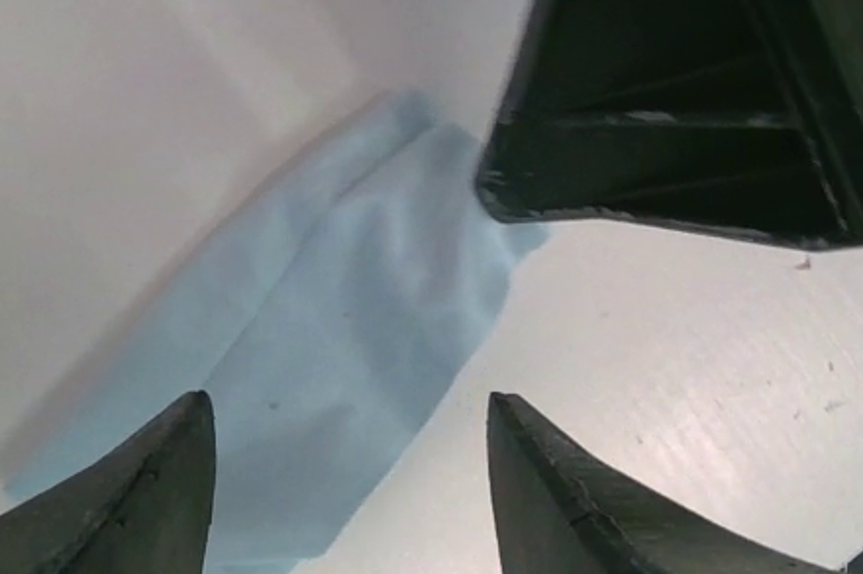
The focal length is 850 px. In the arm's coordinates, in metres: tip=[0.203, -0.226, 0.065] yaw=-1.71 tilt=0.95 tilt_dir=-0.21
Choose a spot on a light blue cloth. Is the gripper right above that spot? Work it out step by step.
Light blue cloth: pixel (322, 314)
Going straight down, the gripper lands at: (330, 403)
Gap right in the picture ~ -0.001 m
Gap up in the picture ~ 0.022 m
Picture right, in the arm's axes = (cos(yaw), sin(yaw)) = (cos(-1.71), sin(-1.71)) = (-0.139, -0.990)
Picture up, in the arm's axes = (-sin(yaw), cos(yaw)) = (0.990, -0.139)
Move = gap right * picture right + gap up * picture up = -0.001 * (-0.139, -0.990) + 0.022 * (0.990, -0.139) = (0.022, -0.002) m
Target = tip + move = (0.203, -0.226) + (0.022, -0.002) = (0.225, -0.228) m
Distance to move = sqrt(0.022**2 + (-0.002)**2) = 0.022 m
Lined up (within 0.02 m)? 0.022 >= 0.02, so no
